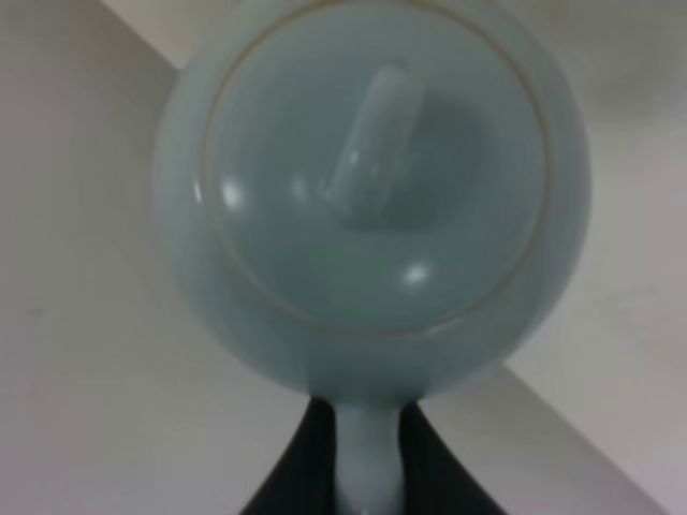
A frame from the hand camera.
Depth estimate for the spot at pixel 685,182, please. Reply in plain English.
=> About 194 mm.
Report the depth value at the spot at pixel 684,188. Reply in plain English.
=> Roughly 195 mm from the viewpoint.
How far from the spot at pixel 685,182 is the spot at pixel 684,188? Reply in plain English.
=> ~2 mm
